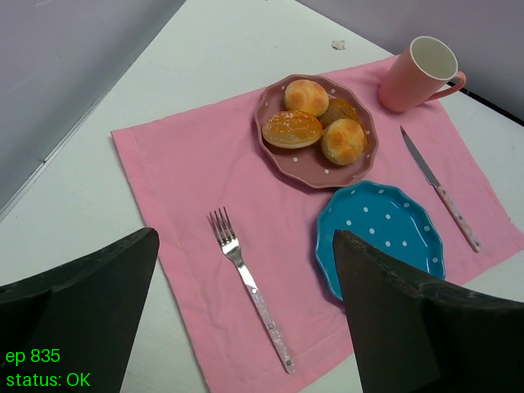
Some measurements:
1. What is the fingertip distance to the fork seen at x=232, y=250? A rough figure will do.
26 cm
